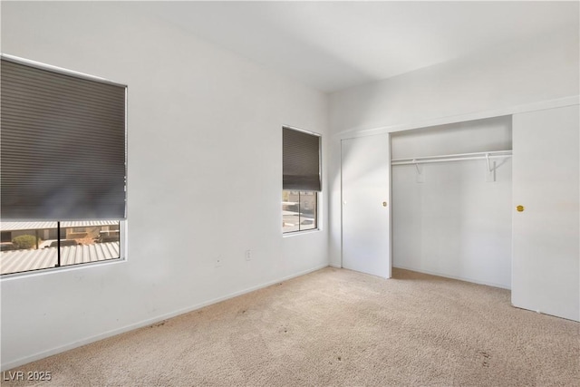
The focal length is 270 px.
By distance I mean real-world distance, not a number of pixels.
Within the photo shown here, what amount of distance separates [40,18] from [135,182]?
1.32 m

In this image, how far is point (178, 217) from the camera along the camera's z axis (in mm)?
2656

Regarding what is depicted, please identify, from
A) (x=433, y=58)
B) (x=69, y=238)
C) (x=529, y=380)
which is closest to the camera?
(x=529, y=380)

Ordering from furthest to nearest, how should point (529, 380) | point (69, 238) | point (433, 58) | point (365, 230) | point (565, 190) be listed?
point (365, 230)
point (433, 58)
point (565, 190)
point (69, 238)
point (529, 380)

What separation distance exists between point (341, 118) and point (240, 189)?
2.10 m

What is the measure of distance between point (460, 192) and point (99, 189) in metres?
4.15

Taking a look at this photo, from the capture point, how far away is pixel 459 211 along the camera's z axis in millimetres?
3734

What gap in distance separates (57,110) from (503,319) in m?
4.21

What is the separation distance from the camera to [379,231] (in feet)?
12.8

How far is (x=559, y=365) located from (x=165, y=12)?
4160 millimetres

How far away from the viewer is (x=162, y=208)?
8.38ft

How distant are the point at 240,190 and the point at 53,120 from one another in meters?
1.73

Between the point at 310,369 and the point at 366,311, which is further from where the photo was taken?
the point at 366,311

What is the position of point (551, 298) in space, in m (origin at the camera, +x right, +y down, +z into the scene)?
(2.55, 1.03, 2.67)

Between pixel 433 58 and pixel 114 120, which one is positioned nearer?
pixel 114 120

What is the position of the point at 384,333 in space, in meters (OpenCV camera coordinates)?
(0.81, 1.20, 2.34)

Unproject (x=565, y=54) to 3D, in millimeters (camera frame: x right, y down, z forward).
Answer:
(2640, -1331, 2629)

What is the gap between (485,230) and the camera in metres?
3.54

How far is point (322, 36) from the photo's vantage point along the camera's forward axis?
2.81 metres

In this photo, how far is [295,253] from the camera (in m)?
3.87

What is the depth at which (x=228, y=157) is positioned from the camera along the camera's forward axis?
10.0ft

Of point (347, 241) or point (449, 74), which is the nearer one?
point (449, 74)

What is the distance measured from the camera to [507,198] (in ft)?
11.1
